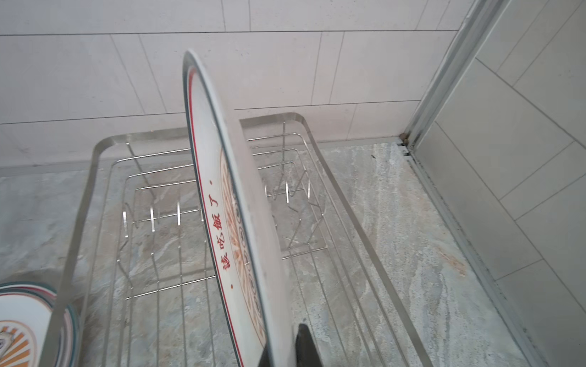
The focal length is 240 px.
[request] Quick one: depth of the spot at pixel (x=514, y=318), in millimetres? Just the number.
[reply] 387
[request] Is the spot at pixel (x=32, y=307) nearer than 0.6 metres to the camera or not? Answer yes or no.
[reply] Yes.
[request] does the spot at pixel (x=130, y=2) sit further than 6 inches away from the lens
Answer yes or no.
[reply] Yes.
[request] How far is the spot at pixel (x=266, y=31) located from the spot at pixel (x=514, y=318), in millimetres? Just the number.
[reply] 580
